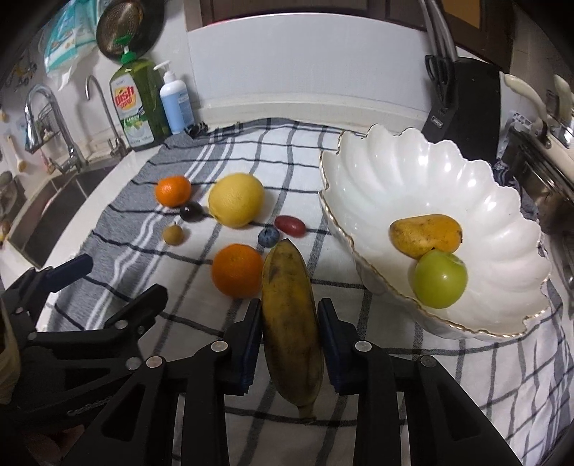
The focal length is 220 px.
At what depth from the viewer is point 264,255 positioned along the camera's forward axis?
0.213 m

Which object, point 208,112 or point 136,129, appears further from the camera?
point 208,112

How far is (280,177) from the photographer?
0.944ft

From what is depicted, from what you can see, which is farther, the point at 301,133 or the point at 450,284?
the point at 301,133

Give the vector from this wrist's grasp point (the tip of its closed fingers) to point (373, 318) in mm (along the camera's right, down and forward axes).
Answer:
(69, 24, 40)

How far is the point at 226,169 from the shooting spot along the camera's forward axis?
0.309 metres

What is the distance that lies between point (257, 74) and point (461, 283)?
1.607ft

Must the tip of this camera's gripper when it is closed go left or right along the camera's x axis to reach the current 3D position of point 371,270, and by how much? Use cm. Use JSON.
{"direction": "right", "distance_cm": 4.4}

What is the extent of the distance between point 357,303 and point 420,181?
8.04 inches

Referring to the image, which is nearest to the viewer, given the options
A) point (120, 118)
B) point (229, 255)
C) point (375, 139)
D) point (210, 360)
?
point (210, 360)

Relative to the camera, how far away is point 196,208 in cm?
23.4

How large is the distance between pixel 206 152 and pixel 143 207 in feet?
0.498

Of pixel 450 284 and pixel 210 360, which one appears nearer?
pixel 210 360

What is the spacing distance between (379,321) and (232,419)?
142 millimetres

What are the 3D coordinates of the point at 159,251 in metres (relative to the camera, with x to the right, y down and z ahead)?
(-0.147, 0.005, 0.219)

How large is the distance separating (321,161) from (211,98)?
40.4cm

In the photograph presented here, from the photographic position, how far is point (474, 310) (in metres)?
0.146

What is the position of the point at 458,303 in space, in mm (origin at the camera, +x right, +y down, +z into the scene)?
(155, 52, 155)

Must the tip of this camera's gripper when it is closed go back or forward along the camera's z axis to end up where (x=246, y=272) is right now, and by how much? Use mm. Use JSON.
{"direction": "forward", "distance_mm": 37}

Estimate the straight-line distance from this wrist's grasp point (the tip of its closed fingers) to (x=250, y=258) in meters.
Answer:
0.059

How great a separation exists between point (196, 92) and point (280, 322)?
1.756ft

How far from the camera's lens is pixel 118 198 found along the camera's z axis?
0.929ft

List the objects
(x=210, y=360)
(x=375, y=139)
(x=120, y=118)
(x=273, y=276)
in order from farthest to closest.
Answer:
(x=120, y=118)
(x=375, y=139)
(x=273, y=276)
(x=210, y=360)

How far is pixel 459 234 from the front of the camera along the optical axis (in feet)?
0.545

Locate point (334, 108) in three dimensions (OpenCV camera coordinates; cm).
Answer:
(9.0, -28.4, 38.4)

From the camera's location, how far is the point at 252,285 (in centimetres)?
16.8

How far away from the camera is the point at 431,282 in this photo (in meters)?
0.141
